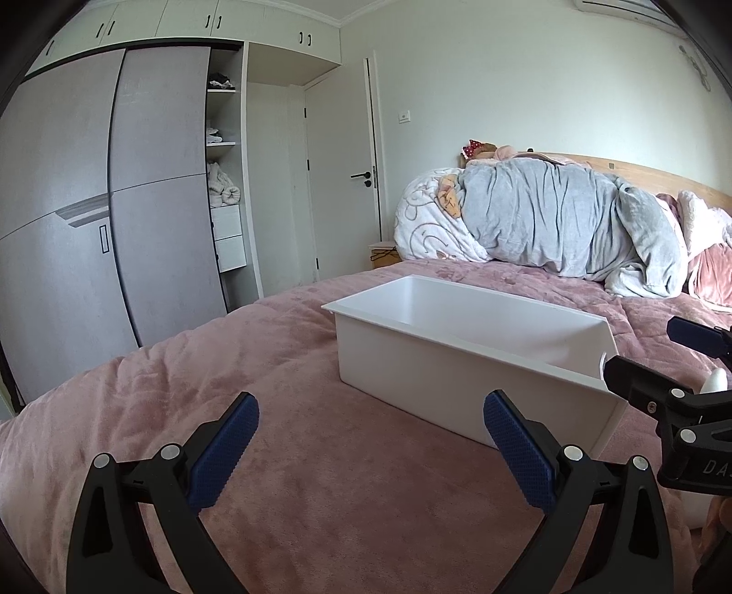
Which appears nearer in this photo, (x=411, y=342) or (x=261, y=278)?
(x=411, y=342)

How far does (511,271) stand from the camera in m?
0.818

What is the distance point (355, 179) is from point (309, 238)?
785mm

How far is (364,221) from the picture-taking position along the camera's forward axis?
6.711 feet

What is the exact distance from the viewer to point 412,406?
0.266 meters

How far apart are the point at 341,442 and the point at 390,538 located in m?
0.104

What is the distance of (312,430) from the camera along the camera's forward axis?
249 millimetres

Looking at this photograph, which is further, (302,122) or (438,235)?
(302,122)

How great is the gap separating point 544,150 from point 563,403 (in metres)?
1.519

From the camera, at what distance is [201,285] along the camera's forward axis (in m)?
1.396

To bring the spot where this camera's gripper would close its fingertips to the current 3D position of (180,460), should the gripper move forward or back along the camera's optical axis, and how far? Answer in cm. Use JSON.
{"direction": "back", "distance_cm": 7.2}

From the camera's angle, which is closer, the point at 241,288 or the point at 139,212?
the point at 139,212

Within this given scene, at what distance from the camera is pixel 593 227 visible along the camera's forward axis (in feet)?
2.148

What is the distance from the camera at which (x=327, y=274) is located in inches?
101.53

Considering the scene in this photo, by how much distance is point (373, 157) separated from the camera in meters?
1.789

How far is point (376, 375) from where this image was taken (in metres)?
0.284

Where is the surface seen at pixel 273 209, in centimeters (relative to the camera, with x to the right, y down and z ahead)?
(-82.7, -92.4, 221.9)

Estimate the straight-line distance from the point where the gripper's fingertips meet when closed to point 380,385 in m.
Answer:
0.160

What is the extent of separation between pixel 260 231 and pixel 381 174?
1.101 meters

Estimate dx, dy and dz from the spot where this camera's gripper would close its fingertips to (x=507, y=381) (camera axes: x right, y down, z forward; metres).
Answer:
(0.103, 0.014, 0.057)

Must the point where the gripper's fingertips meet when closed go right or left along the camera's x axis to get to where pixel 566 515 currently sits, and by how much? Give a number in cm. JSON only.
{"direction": "right", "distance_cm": 4.5}

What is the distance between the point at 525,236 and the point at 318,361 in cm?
78.1

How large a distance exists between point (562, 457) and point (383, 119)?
2.149 metres

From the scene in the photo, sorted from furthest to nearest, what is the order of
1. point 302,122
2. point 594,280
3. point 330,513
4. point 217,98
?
point 302,122 → point 217,98 → point 594,280 → point 330,513

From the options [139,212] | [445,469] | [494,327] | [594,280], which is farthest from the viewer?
[139,212]

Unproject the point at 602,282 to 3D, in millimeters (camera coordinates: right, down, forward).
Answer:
(756, -108, 674)

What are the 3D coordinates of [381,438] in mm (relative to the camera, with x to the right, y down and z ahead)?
(11, 112, 238)
